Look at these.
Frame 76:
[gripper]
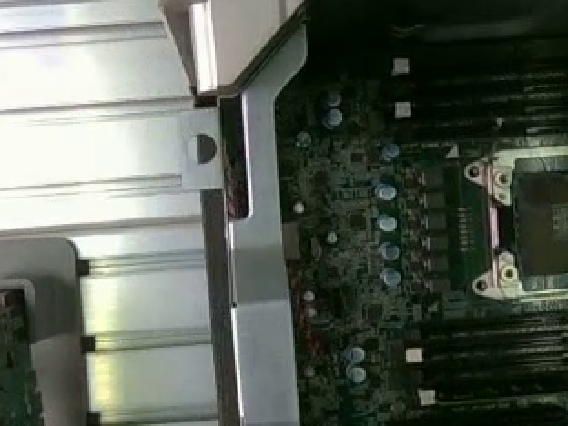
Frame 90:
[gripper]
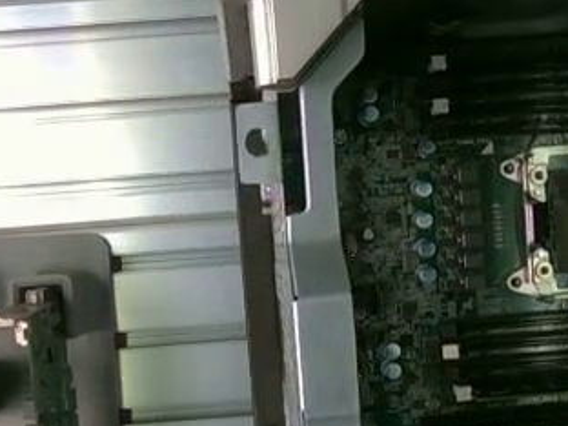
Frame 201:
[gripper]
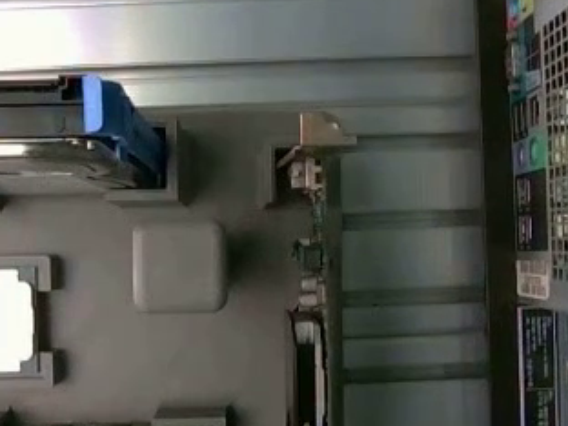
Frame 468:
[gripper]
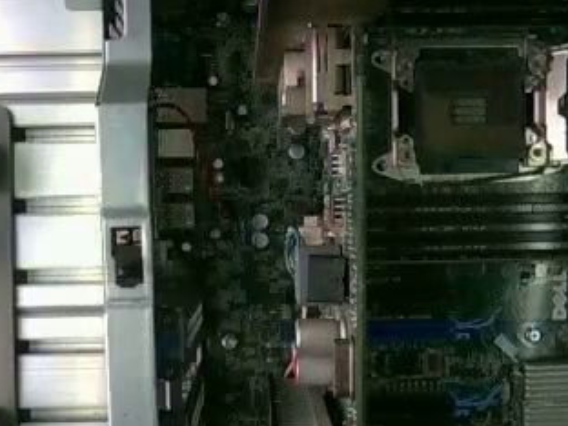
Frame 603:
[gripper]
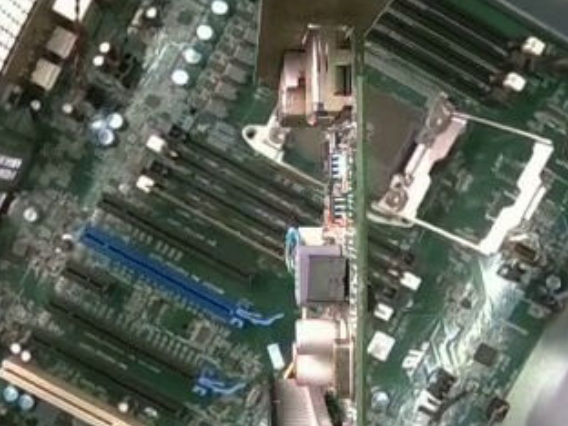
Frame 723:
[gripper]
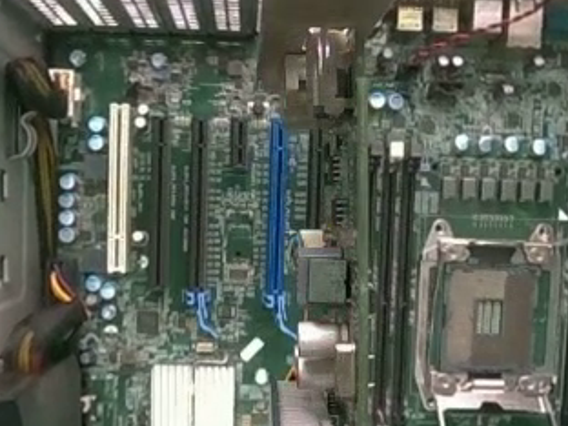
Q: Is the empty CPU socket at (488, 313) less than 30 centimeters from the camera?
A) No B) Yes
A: A
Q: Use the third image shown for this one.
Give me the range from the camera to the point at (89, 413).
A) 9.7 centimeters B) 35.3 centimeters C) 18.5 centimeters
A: B
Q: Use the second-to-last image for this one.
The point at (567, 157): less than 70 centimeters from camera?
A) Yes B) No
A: A
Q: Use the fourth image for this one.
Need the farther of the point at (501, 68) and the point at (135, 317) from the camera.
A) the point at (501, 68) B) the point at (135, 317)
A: A
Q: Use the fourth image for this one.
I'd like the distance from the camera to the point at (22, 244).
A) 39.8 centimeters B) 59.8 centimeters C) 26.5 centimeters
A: A
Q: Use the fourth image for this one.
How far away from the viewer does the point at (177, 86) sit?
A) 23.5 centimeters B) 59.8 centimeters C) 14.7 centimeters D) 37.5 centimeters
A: D
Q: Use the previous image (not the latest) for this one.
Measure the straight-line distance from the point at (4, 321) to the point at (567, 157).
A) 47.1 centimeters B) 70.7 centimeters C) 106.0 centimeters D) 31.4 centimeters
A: D
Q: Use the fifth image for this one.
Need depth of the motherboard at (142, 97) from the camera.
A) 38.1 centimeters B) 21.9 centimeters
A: A
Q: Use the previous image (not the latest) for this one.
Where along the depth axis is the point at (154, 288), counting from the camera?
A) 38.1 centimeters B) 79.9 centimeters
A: A
